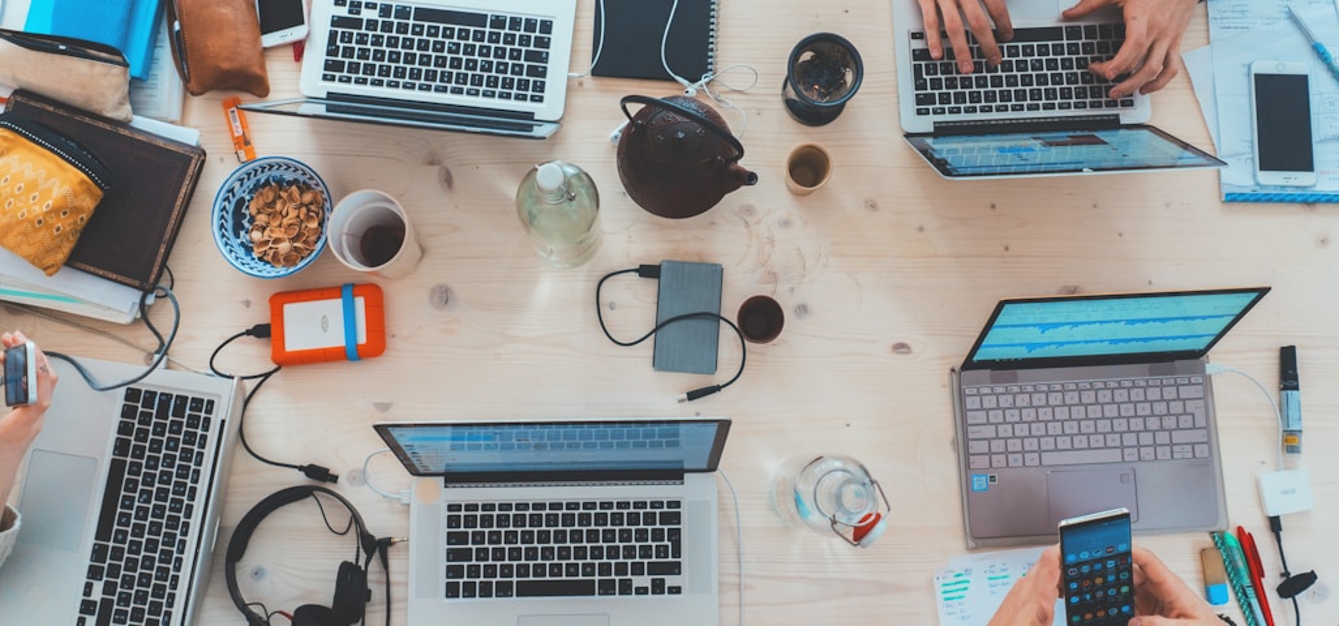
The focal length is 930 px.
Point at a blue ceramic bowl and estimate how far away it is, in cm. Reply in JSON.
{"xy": [241, 218], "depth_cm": 97.0}
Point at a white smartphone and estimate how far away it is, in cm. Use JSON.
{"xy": [1282, 124], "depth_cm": 105.3}
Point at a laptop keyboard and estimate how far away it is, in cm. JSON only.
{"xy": [1086, 421], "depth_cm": 99.5}
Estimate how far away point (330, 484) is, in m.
0.99
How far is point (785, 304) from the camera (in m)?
1.02
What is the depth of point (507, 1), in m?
1.00
